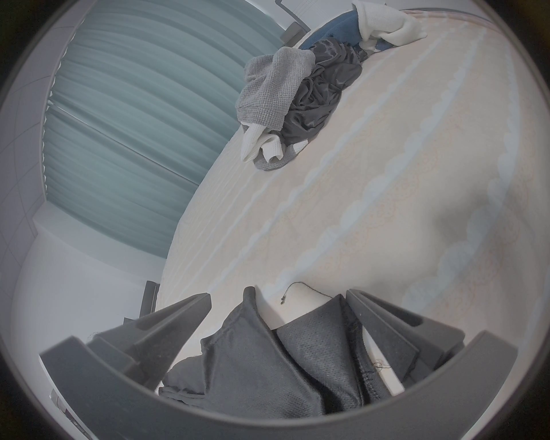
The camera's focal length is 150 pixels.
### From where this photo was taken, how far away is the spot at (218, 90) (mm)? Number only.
947

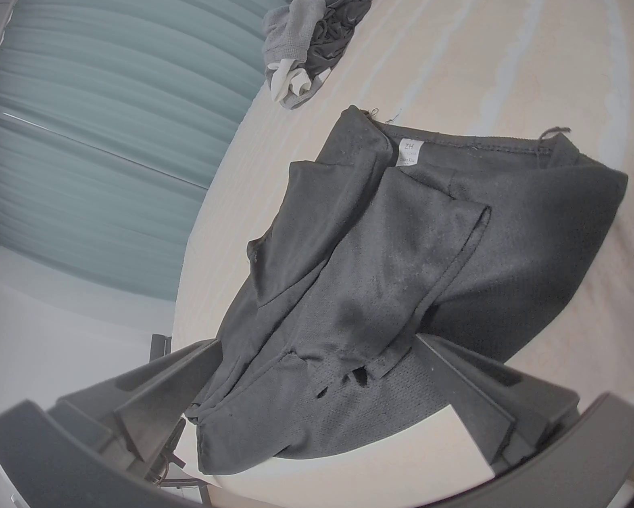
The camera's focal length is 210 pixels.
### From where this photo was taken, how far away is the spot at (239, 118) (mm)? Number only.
1269

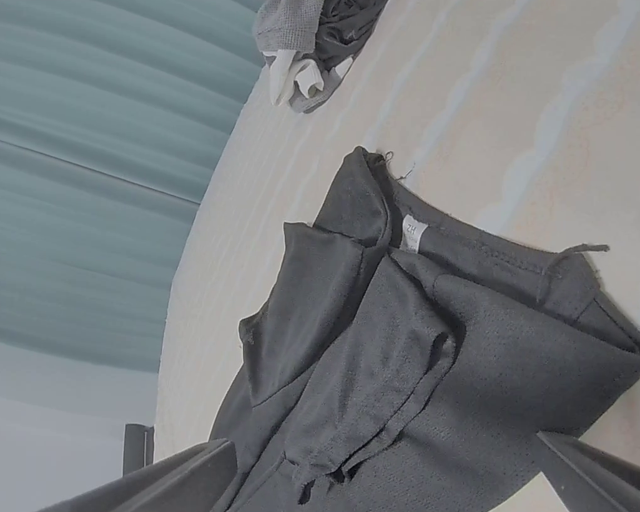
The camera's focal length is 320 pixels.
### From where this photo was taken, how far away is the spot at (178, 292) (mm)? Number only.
1272

